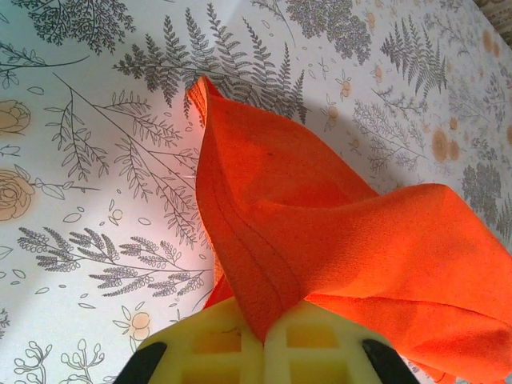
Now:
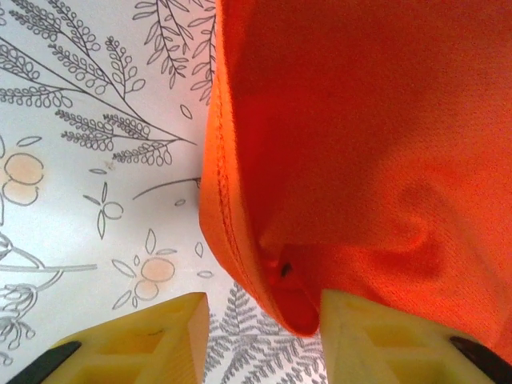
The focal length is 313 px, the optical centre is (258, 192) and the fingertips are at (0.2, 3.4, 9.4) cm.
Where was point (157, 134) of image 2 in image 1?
[193, 273]
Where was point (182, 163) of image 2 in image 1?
[208, 281]
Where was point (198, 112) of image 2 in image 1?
[207, 253]
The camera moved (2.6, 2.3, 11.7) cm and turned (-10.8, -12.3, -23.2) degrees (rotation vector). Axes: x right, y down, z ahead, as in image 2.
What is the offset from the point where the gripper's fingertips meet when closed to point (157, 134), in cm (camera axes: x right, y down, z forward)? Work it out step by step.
Match in image 1: (193, 273)
Lens distortion: small
With the camera's turn undone = (193, 273) rotated by (10.8, 12.3, 23.2) degrees = (247, 195)
Disparity in x = 247 - 157 = 90 px
Pixels from centre = 247 - 258 = -11 px
Depth = (focal length * move right - pixels from centre * move ahead) / disparity = (313 * 2.6 - (-11) * 11.7) / 90 = (813.8 - (-128.7)) / 90 = 942.5 / 90 = 10.5 cm
Right of the camera = (x - centre x) * depth / focal length = (157 - 258) * 10.5 / 313 = -3.4 cm
Down from the camera = (y - centre y) * depth / focal length = (134 - 192) * 10.5 / 313 = -1.9 cm
From the fingertips = (right, down, depth) - fingertips = (-3.4, -1.9, 10.5) - (0.2, 3.4, 9.4) = (-3.6, -5.3, 1.1) cm
Between the fingers? no
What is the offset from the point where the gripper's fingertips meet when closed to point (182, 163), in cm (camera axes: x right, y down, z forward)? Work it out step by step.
Match in image 1: (208, 281)
Lens distortion: small
With the camera's turn undone = (208, 281) rotated by (10.8, 12.3, 23.2) degrees = (257, 208)
Disparity in x = 257 - 182 = 75 px
Pixels from centre = 257 - 258 = -1 px
Depth = (focal length * move right - pixels from centre * move ahead) / disparity = (313 * 2.6 - (-1) * 11.7) / 75 = (813.8 - (-11.7)) / 75 = 825.5 / 75 = 11.0 cm
Right of the camera = (x - centre x) * depth / focal length = (182 - 258) * 11.0 / 313 = -2.7 cm
Down from the camera = (y - centre y) * depth / focal length = (163 - 192) * 11.0 / 313 = -1.0 cm
From the fingertips = (right, down, depth) - fingertips = (-2.7, -1.0, 11.0) - (0.2, 3.4, 9.4) = (-2.9, -4.4, 1.6) cm
Between the fingers? no
